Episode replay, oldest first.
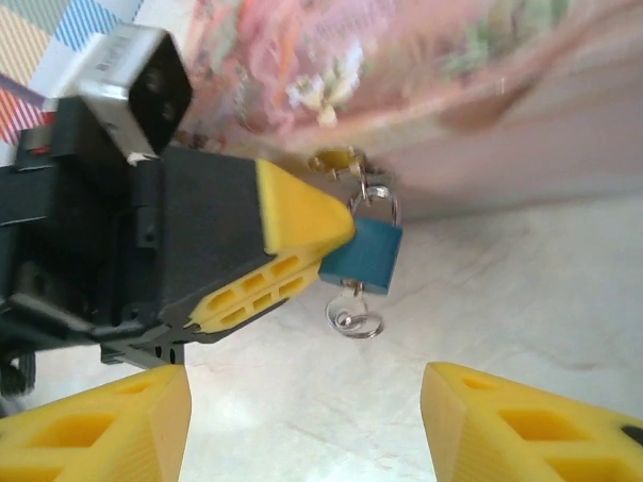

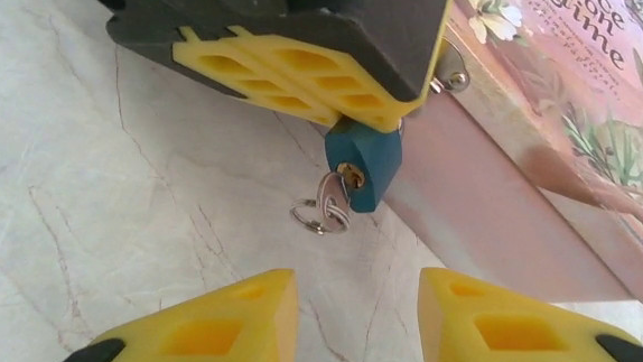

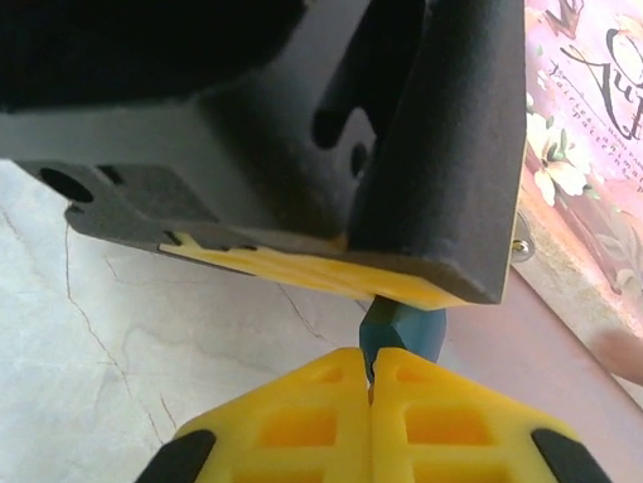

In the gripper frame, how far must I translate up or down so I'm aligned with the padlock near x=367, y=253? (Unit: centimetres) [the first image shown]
Moving 0.2 centimetres up aligns it.
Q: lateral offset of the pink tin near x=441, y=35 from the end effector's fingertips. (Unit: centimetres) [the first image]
4.1 centimetres to the right, more or less.
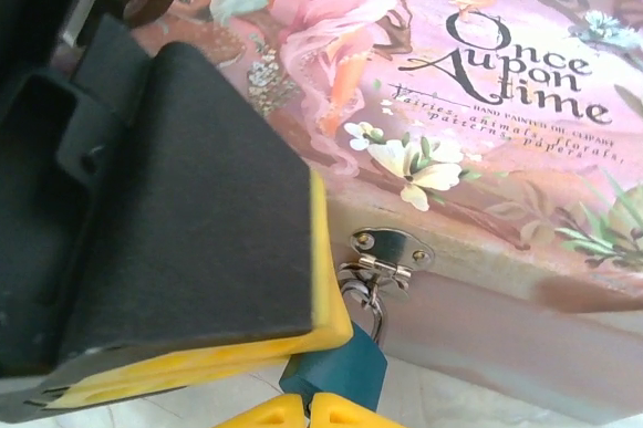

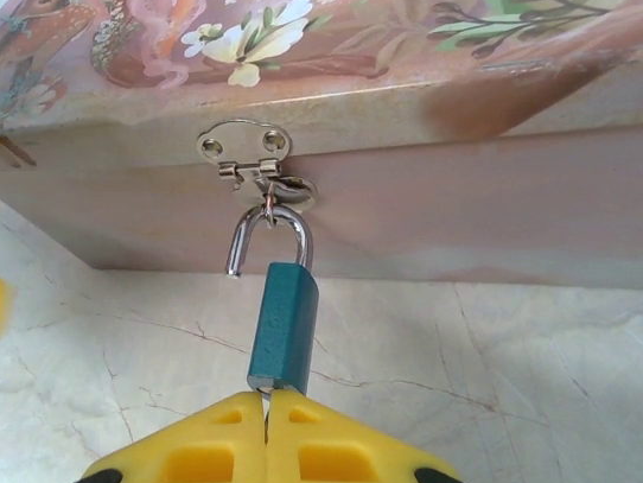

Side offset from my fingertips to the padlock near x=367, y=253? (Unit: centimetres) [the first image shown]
Probably 2.2 centimetres to the right.
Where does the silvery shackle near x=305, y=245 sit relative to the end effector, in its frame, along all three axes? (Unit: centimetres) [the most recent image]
1.0 centimetres to the right, 2.0 centimetres up and 3.6 centimetres forward in the hand's frame.
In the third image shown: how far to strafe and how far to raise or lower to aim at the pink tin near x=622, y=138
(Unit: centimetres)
Approximately 7.8 centimetres to the right and 2.0 centimetres up.
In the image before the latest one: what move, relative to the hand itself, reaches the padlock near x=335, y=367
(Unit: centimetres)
Travel 0.6 centimetres to the right, 0.9 centimetres up and 0.7 centimetres forward.
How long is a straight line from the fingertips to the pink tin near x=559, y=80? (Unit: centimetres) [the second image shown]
My estimate: 9.9 centimetres.
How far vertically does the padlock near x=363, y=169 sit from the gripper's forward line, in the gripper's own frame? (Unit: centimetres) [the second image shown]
Moving 1.4 centimetres up aligns it.
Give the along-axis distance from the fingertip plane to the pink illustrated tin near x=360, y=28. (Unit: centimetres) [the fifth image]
About 4.1 centimetres.
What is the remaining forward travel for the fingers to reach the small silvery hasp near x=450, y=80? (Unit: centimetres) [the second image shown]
Close to 5.5 centimetres.
